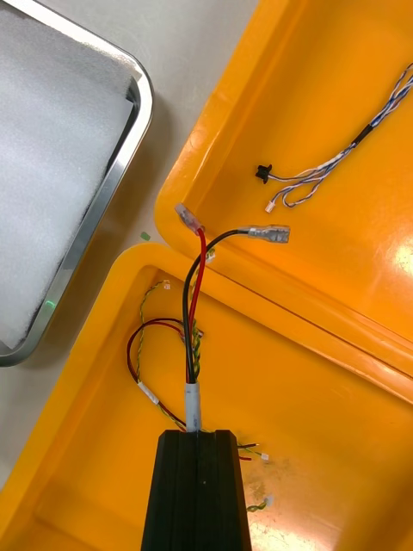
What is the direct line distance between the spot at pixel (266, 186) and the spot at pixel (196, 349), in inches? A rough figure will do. ~6in
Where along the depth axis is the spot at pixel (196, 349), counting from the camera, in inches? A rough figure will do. That's 11in.
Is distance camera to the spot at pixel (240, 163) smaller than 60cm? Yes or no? Yes.
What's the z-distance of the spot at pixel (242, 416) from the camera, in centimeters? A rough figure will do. It's roughly 29cm from the lens.
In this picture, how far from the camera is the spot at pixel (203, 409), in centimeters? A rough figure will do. I'd estimate 29cm.
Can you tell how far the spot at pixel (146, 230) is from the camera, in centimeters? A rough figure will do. Estimated at 28cm.
